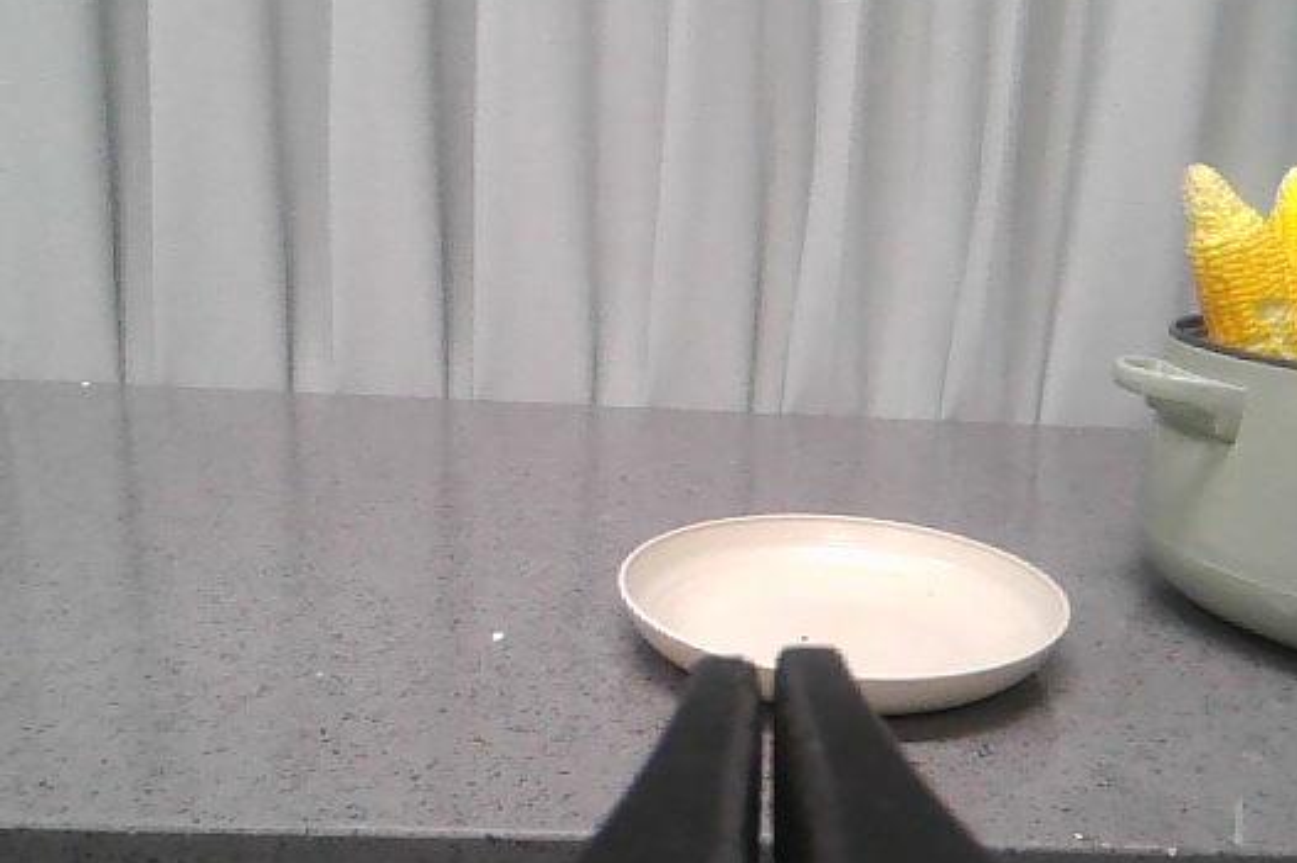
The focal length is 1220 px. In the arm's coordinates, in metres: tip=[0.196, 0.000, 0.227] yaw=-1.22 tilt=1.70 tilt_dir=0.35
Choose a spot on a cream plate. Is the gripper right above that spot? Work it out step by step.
Cream plate: at (844, 602)
Where the gripper would land: below the image
Error right in the image ~ 0.056 m
Error up in the image ~ 0.416 m
Image right, in the arm's axes = (cos(yaw), sin(yaw)) = (cos(-1.22), sin(-1.22)) = (0.344, -0.939)
Image up, in the arm's axes = (-sin(yaw), cos(yaw)) = (0.939, 0.344)
Move = error right * image right + error up * image up = 0.056 * (0.344, -0.939) + 0.416 * (0.939, 0.344) = (0.410, 0.091) m
New position = tip + move = (0.196, 0.000) + (0.410, 0.091) = (0.606, 0.091) m
Distance to move = sqrt(0.410**2 + 0.091**2) = 0.420 m
Lined up (within 0.02 m)? 0.420 >= 0.02, so no
